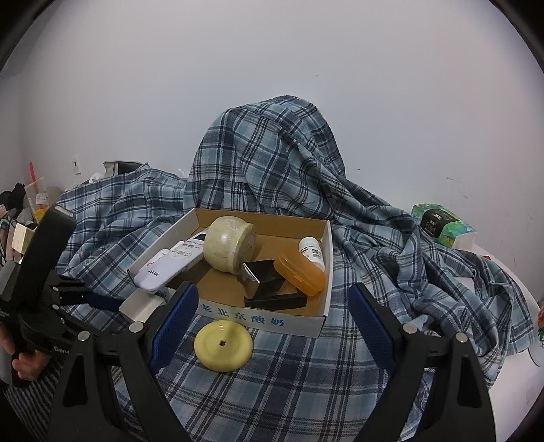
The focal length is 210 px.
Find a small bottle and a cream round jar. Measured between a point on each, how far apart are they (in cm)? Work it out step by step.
Small bottle: at (311, 250), depth ≈ 26.7 cm
Cream round jar: at (230, 245), depth ≈ 24.0 cm
Offset across the image ≈ 10.0 cm
Depth offset = 26.7 - 24.0 = 2.7 cm
Total distance = sqrt(offset across the image^2 + depth offset^2) = sqrt(10.0^2 + 2.7^2) = 10.4 cm
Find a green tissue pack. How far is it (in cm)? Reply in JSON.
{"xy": [439, 224], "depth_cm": 29.8}
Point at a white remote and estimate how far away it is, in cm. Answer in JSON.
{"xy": [170, 262], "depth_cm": 22.3}
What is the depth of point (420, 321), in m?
0.152
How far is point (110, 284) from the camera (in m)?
0.242
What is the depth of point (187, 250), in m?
0.251
